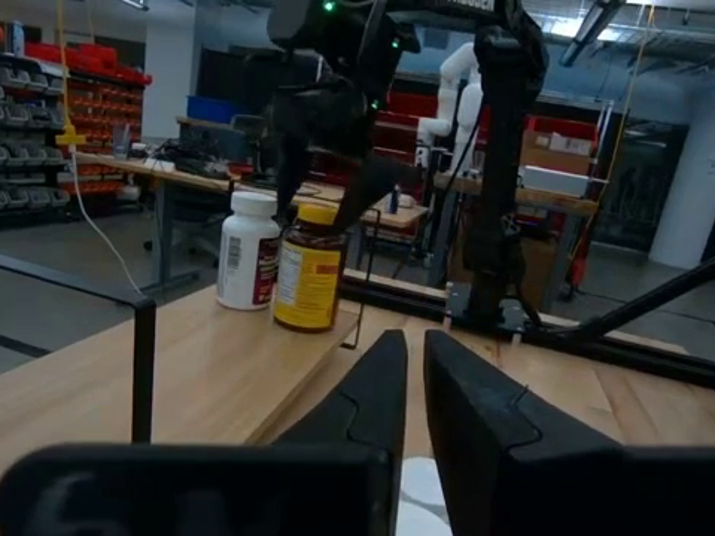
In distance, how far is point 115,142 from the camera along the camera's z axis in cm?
284.3

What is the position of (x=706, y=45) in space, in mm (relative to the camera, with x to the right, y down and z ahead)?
(3018, -1926, 4022)

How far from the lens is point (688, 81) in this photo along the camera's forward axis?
13.843 feet

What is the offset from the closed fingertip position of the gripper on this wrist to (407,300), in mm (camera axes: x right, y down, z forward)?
(69, 33, 696)

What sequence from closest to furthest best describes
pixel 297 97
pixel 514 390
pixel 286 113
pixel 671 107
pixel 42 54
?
1. pixel 514 390
2. pixel 297 97
3. pixel 286 113
4. pixel 42 54
5. pixel 671 107

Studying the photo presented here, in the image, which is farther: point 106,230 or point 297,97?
point 106,230

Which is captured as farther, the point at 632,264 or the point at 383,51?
the point at 632,264

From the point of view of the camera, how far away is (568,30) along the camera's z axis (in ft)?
13.88

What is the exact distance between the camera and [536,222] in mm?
2820

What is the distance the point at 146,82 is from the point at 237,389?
15.495 ft

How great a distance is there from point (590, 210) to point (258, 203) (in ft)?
7.28

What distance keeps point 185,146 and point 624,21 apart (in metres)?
3.78

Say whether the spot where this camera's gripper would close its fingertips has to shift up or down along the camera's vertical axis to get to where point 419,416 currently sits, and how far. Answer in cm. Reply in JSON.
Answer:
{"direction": "down", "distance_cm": 13.0}

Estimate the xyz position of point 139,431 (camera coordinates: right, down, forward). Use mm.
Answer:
(-95, 71, 212)

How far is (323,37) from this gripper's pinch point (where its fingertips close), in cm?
37.3

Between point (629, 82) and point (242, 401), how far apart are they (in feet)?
16.48

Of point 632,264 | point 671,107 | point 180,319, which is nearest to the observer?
point 180,319

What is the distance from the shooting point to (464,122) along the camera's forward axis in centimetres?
255.3

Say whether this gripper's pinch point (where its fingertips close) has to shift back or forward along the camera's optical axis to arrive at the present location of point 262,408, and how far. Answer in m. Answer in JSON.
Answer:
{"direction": "forward", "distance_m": 0.270}

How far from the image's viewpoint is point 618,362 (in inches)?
27.81

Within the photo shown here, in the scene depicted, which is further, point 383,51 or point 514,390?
point 383,51

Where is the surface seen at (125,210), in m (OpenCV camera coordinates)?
(-2.218, -0.549, 4.705)

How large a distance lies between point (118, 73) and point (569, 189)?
3.79m

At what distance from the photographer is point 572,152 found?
2695 mm

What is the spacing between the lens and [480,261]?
726mm

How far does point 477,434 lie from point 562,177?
2616mm

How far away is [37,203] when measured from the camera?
3.92 m
